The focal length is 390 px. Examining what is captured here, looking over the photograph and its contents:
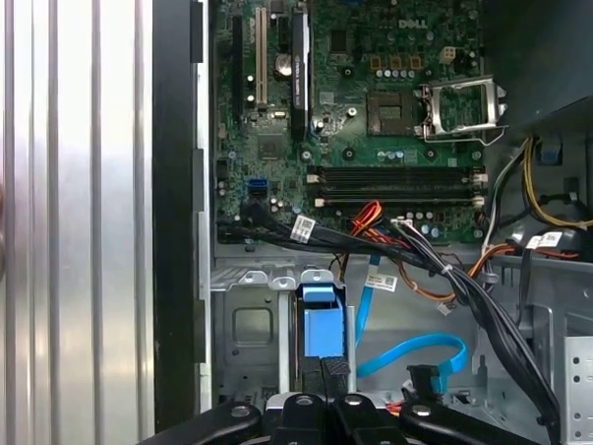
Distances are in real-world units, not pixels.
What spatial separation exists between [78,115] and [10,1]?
0.408 feet

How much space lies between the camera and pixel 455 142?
1.180 feet

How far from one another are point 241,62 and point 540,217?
29.4 cm

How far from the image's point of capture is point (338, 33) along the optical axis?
1.176 feet

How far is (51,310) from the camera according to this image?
1.183ft

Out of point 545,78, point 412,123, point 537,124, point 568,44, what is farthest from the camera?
point 412,123

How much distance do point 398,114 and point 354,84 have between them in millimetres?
49

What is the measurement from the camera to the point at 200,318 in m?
0.197

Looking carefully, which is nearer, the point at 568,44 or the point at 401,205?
the point at 568,44

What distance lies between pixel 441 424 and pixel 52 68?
425 mm

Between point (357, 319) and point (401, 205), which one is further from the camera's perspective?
point (401, 205)

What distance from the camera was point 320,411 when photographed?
106 mm

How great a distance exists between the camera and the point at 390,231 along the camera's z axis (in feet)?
1.013

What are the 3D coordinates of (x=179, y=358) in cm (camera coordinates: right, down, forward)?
(-5.7, 6.7, 19.0)

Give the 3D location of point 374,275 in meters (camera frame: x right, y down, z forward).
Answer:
(0.062, 0.042, 0.312)

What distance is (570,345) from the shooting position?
211mm

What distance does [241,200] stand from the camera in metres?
0.349

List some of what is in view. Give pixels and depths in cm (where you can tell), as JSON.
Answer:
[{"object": "bright blue plastic carrier", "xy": [318, 330], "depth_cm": 21.0}, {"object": "thin flat light blue cable", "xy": [407, 349]}]
